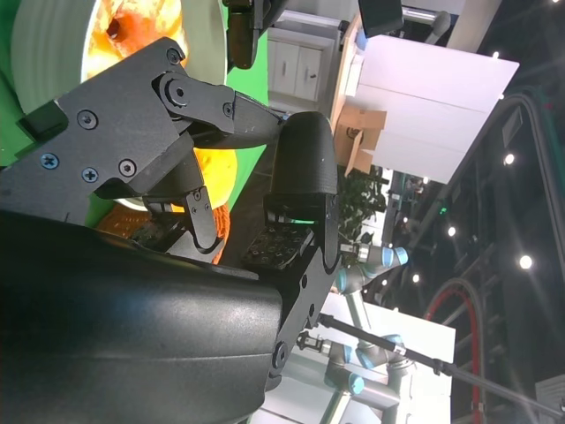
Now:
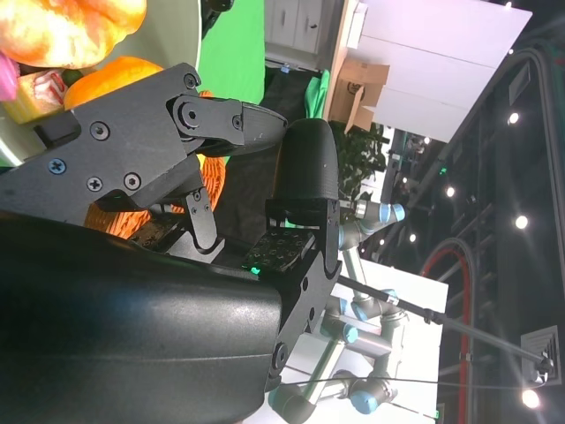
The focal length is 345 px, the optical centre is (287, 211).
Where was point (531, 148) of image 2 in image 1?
[528, 188]
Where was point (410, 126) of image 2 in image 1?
[408, 168]
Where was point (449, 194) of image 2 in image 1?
[450, 234]
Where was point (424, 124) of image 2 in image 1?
[422, 166]
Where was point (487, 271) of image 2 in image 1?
[494, 313]
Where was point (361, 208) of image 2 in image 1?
[364, 252]
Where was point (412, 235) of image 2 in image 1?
[415, 275]
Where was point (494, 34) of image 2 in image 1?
[485, 83]
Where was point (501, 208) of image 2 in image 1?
[504, 248]
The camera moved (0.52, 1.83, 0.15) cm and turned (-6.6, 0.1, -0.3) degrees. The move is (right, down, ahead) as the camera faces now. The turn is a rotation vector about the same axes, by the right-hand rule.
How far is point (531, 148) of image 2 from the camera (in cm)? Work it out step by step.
Same point in image 1: (528, 188)
Lens distortion: small
Corrected for the turn = (528, 188) rotated by (6.6, -0.1, 0.3) degrees = (531, 149)
Shift in y = 149 - 148 = 1 px, too small to triangulate
Depth: about 363.1 cm
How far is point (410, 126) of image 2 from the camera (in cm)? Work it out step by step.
Same point in image 1: (408, 168)
Lens distortion: small
Corrected for the turn = (408, 168) rotated by (6.6, -0.1, 0.3) degrees = (410, 128)
Shift in y = 128 - 126 = 2 px, too small to triangulate
Depth: about 272.2 cm
